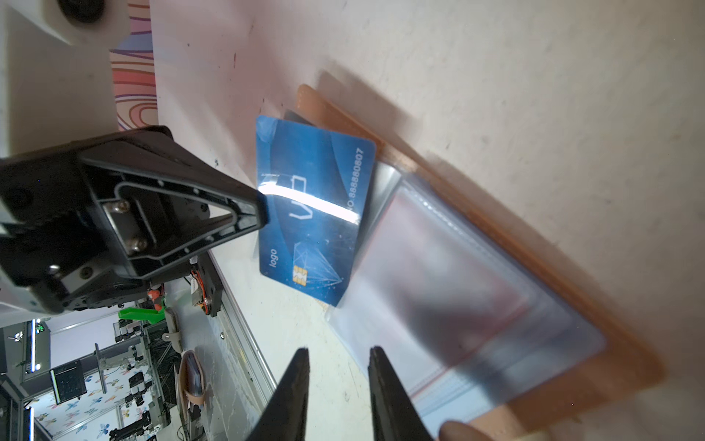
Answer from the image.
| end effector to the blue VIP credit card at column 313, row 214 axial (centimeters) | 4 |
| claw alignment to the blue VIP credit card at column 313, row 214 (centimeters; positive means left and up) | 1, 4 |
